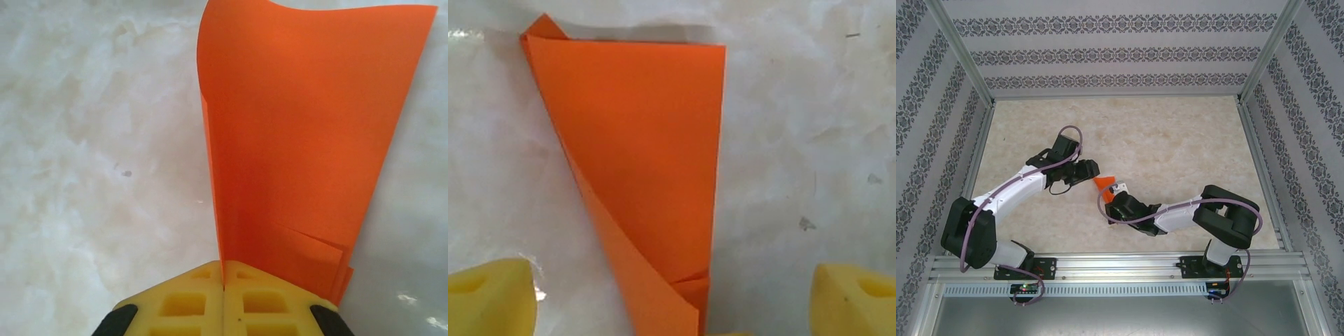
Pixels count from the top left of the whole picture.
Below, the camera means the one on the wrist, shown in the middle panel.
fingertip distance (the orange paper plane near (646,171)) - 0.11 metres.
